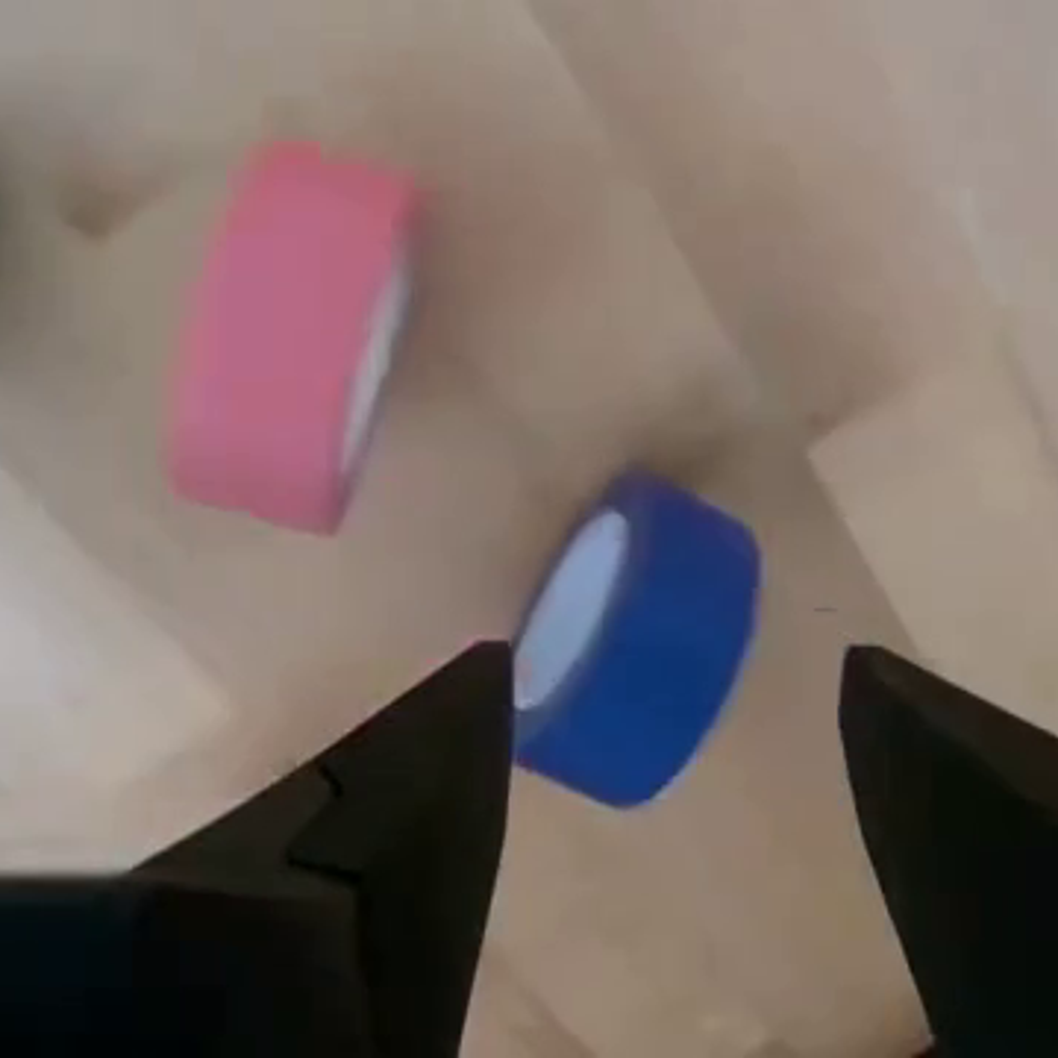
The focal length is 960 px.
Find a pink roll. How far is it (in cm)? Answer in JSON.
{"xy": [298, 304], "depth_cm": 12.9}
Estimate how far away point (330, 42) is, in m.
0.170
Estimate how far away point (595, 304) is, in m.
0.191
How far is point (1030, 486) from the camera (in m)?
0.213
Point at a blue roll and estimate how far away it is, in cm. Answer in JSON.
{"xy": [639, 618], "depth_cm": 14.9}
